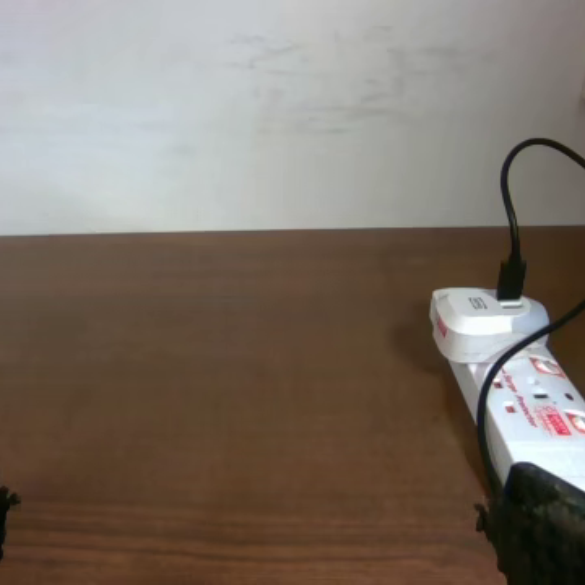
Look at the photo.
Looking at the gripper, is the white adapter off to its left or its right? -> Right.
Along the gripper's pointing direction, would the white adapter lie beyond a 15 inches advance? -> Nope.
